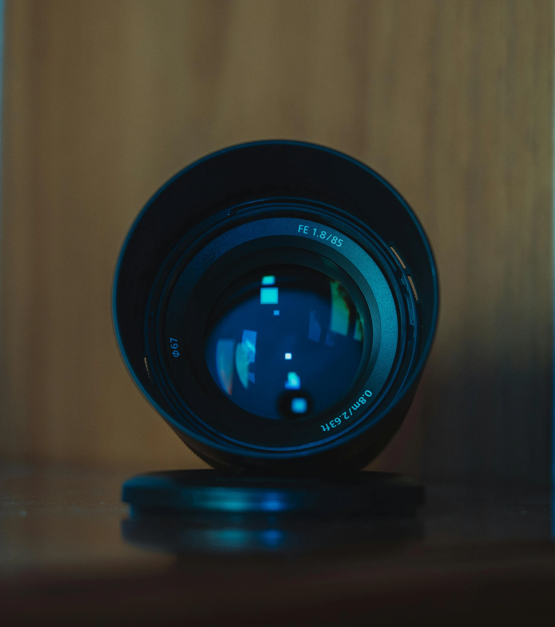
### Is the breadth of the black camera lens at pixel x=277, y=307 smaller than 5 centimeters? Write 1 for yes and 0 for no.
0

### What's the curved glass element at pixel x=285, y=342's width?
4.3 centimeters

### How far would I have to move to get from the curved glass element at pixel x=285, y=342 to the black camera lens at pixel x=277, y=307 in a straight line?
1.0 centimeters

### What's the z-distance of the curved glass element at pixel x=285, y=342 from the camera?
25.1 centimeters

